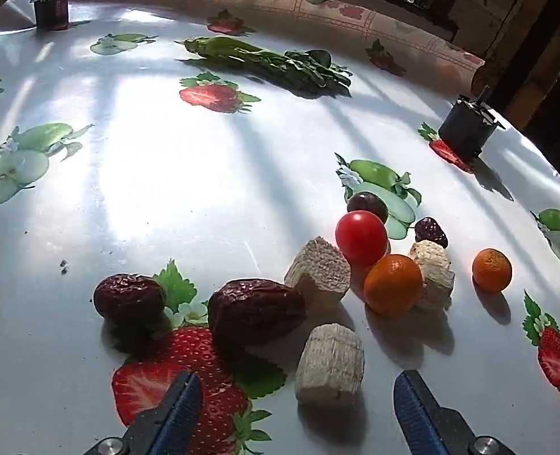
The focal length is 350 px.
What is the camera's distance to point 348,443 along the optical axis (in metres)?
0.13

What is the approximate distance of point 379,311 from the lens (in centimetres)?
17.0

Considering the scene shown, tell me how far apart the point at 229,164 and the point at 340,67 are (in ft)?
1.03

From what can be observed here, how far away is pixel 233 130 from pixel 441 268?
0.18 metres

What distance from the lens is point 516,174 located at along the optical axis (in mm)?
392

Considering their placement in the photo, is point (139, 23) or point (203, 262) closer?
point (203, 262)

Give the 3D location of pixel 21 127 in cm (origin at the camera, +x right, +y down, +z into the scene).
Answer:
(-20.4, -8.9, 21.6)

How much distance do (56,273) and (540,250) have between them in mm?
402

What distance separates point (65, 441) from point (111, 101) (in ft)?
0.84

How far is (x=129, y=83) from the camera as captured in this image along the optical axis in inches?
11.29

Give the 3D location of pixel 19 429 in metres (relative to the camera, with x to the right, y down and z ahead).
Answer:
(-0.107, 0.074, 0.093)

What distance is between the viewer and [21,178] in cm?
18.1

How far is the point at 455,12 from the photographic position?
3.417ft

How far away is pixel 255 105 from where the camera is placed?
302 mm

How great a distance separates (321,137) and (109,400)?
0.25 metres

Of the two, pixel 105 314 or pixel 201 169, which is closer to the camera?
pixel 105 314

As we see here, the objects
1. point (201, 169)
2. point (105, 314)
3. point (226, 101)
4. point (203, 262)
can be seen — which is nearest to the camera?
point (105, 314)

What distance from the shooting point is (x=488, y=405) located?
0.504ft

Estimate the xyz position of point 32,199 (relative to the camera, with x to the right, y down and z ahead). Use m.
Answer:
(-0.148, -0.023, 0.173)

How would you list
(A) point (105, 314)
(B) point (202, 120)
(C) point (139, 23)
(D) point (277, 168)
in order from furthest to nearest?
(C) point (139, 23), (B) point (202, 120), (D) point (277, 168), (A) point (105, 314)

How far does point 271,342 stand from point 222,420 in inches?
1.70

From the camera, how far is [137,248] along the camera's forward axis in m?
0.17

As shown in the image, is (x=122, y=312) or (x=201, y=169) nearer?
(x=122, y=312)
